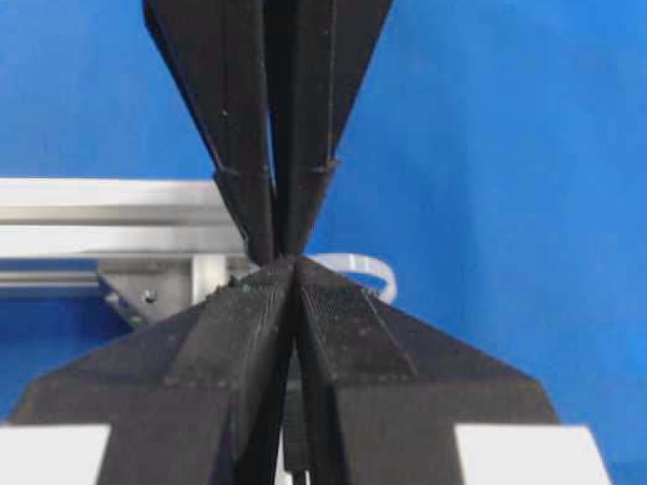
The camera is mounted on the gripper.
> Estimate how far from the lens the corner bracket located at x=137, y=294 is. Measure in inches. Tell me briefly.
9.8 in or so.
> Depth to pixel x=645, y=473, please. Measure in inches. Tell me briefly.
About 10.4 in.
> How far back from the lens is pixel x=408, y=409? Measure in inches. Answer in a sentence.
The depth is 2.8 in.
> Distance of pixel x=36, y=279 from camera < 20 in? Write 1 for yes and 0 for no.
1
